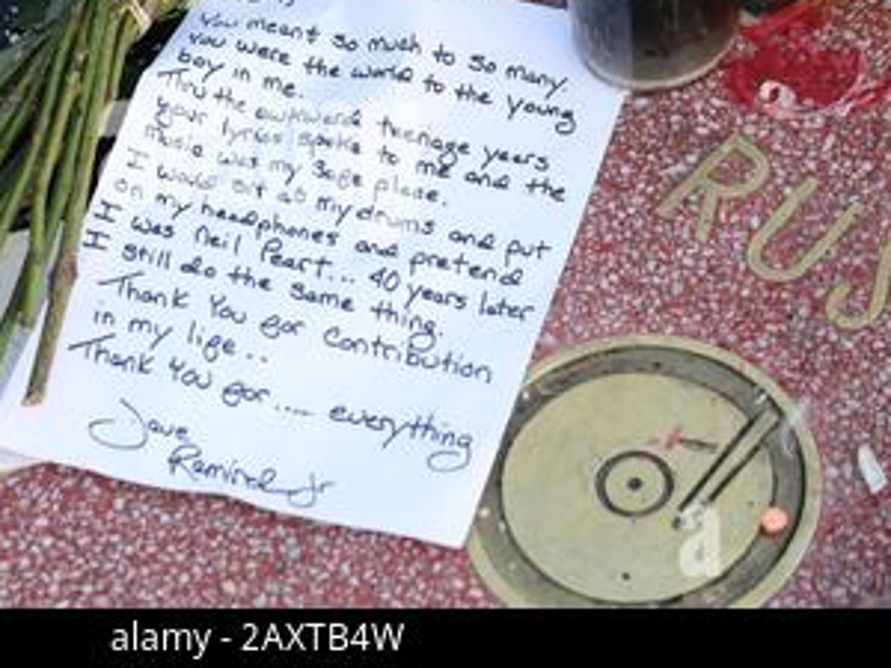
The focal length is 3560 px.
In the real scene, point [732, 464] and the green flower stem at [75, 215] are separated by 0.3 m, point to point.
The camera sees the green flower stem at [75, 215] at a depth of 1.7 m.
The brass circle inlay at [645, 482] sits 1.6 m from the camera.
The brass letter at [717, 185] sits 1.7 m from the camera.
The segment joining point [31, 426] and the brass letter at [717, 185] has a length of 0.3 m.
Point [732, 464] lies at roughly 1.6 m from the camera.
